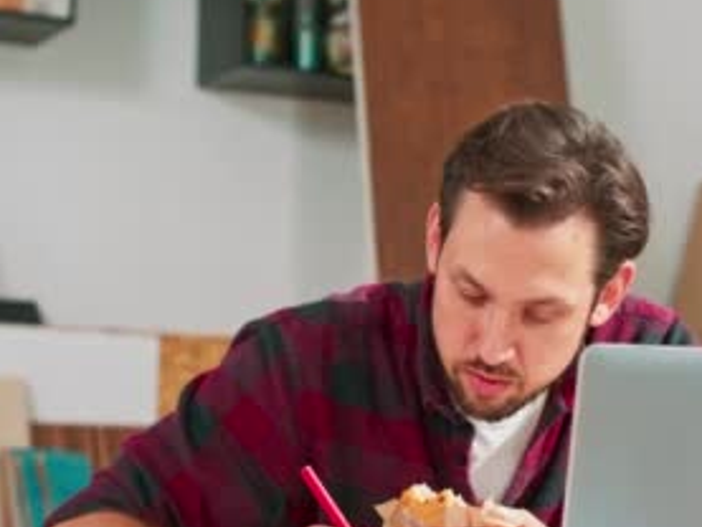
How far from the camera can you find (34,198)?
188 inches

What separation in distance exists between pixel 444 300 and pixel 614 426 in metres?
0.75

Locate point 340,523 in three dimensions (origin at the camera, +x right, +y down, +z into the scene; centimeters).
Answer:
(-1, 26, 192)

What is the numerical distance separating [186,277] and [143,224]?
17cm

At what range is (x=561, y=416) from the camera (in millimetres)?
2378

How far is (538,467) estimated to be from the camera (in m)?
2.39

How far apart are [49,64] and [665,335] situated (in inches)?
104

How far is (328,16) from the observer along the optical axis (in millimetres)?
4917

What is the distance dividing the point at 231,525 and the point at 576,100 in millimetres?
2947

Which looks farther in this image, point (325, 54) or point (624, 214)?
point (325, 54)

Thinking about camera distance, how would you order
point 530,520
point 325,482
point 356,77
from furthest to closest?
point 356,77 > point 325,482 > point 530,520

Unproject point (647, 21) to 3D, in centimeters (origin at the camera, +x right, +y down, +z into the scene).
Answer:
(81, -66, 525)

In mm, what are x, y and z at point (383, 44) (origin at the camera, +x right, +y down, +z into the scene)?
(80, -529, 4675)

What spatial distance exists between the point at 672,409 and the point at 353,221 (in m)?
3.53

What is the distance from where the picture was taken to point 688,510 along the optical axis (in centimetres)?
155

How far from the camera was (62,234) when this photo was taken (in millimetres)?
4783

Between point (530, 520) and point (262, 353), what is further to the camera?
point (262, 353)

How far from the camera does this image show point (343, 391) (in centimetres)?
244

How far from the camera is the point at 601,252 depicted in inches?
88.0

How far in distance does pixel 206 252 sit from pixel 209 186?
167 mm

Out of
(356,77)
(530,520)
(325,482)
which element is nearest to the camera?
(530,520)

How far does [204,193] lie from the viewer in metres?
4.93

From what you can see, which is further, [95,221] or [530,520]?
[95,221]
